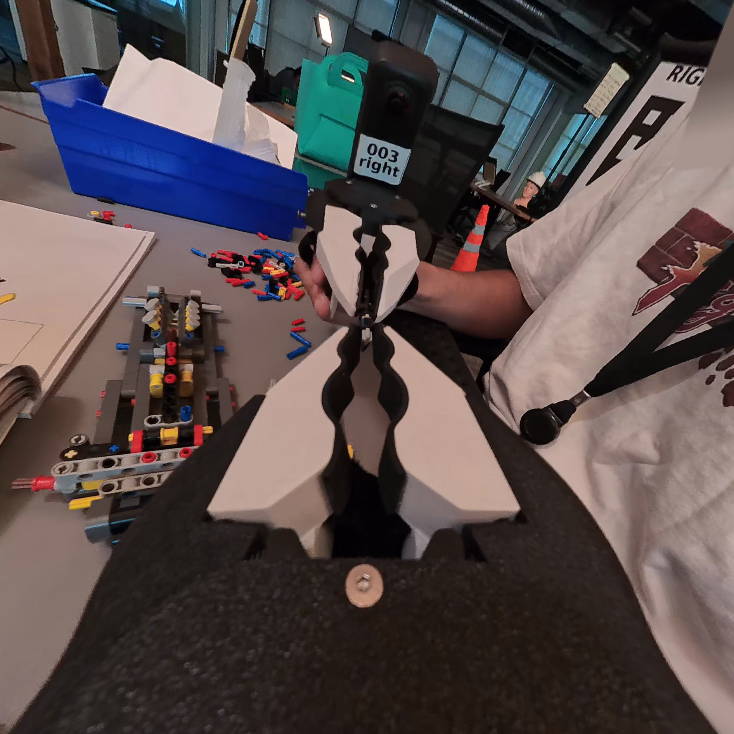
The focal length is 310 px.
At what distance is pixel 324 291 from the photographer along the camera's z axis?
0.209 m

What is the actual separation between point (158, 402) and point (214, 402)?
0.034 meters

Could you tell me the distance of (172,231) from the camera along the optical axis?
1.317 feet

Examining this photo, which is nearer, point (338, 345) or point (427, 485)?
point (427, 485)

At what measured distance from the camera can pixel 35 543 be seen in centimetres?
14.1

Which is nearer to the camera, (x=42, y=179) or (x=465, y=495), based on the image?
(x=465, y=495)

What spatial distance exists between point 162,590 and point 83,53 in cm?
564.1

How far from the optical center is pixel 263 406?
0.091m

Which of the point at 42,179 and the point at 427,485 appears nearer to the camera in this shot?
the point at 427,485

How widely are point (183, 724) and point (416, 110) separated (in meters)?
0.279

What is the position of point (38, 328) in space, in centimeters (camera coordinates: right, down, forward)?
(-23.0, -2.7, 22.0)

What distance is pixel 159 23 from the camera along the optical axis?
14.535 ft

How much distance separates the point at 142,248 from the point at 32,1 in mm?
4532

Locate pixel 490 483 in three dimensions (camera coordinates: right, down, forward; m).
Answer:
(0.028, 0.026, 0.070)

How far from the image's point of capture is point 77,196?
15.18 inches

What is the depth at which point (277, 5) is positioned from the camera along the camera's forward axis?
490.2cm

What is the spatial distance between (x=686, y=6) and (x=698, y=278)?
219.80 inches

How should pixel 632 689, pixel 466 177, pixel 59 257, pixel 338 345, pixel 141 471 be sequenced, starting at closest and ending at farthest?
pixel 632 689 → pixel 338 345 → pixel 141 471 → pixel 59 257 → pixel 466 177

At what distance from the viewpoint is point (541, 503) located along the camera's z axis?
0.066 meters

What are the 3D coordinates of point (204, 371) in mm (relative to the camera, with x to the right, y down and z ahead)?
(-122, 3, 235)

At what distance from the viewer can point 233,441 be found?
0.265 ft

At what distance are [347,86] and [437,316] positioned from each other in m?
1.092

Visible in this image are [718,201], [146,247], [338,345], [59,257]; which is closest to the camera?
[338,345]
